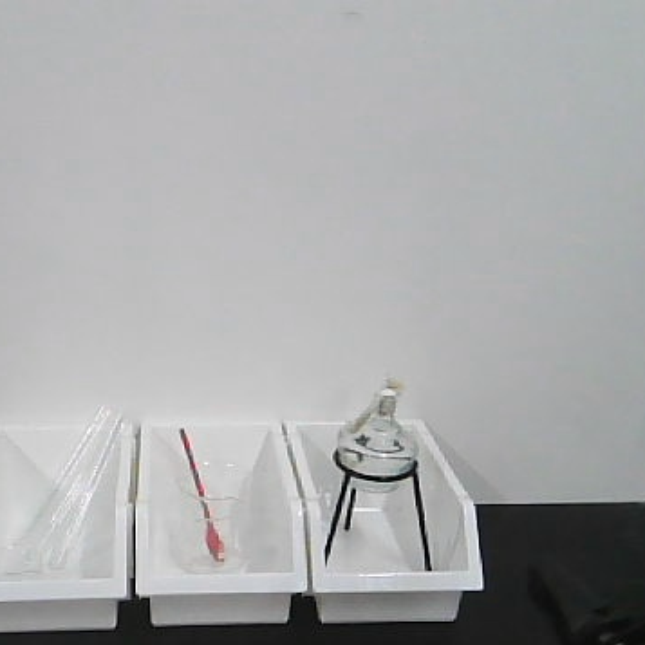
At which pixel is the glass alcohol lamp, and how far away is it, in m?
(371, 463), 0.861 m
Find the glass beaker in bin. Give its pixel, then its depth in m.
(210, 524), 0.923 m
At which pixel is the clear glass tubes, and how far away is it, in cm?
(78, 490), 96.6 cm
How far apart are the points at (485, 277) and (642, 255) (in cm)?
16.6
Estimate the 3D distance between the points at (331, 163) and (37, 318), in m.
0.34
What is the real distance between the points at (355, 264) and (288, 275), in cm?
7.0
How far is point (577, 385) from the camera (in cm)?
99.2
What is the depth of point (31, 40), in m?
0.82
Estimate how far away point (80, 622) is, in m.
0.82
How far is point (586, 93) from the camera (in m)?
0.86
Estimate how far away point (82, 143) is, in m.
0.86
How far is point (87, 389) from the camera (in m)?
0.96
